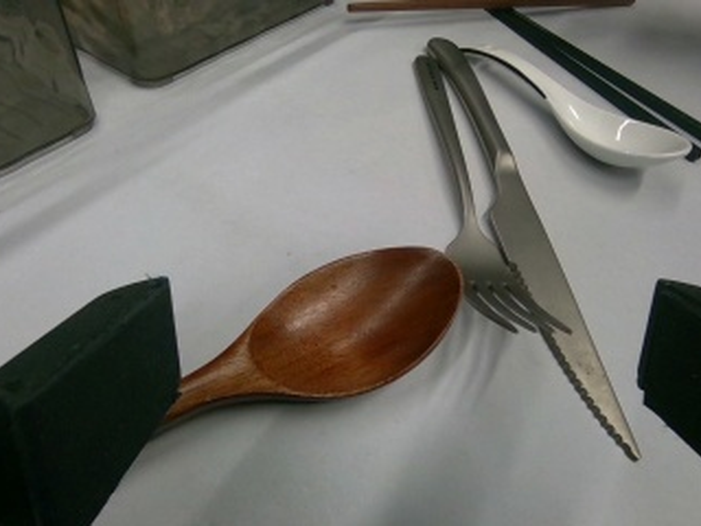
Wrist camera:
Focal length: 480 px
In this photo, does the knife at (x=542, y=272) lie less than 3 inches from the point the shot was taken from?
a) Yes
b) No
b) No
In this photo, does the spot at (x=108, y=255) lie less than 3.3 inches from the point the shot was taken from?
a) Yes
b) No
b) No
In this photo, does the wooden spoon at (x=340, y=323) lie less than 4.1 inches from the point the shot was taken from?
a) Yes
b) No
b) No
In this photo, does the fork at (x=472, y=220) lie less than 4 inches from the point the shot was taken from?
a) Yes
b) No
b) No
